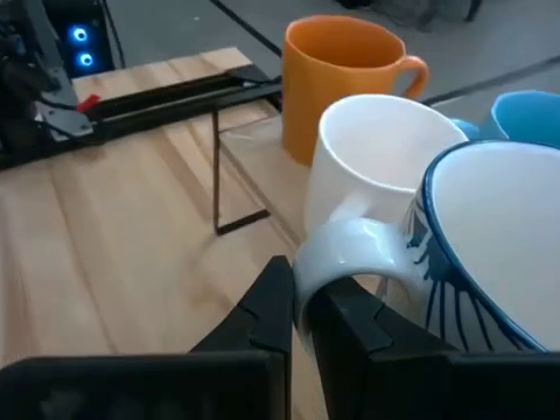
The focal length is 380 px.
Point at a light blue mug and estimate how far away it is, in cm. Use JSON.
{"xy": [537, 117], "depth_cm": 24.8}
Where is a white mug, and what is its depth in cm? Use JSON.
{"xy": [384, 134], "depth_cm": 22.8}
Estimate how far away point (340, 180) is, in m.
0.202
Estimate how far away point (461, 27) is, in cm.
306.2
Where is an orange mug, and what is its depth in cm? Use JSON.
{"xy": [333, 74], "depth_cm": 25.0}
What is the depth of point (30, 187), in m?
0.473
